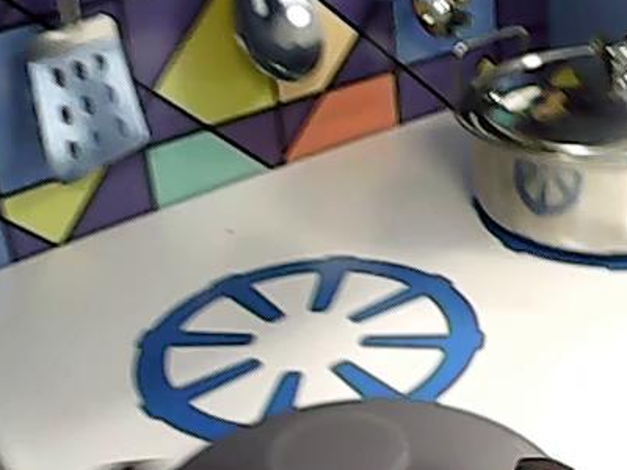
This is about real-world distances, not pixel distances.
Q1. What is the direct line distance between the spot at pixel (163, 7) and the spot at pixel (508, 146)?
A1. Approx. 5.3 in.

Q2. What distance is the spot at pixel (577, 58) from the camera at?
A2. Approx. 14.0 in.

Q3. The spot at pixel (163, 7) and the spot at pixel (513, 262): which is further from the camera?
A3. The spot at pixel (163, 7).

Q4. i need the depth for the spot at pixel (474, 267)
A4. Approx. 12.3 in.

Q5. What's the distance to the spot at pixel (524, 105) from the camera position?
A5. Approx. 12.9 in.

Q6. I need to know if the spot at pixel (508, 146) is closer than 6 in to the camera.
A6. No.

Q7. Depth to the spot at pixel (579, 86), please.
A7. Approx. 13.1 in.

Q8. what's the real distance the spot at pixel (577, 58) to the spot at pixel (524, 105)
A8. Approx. 1.6 in.

